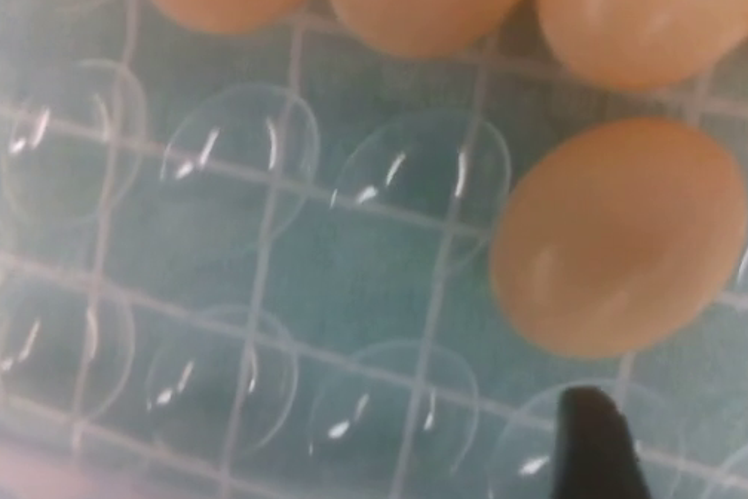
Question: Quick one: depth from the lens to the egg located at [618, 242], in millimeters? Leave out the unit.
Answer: 177

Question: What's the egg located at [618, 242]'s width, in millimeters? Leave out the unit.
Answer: 55

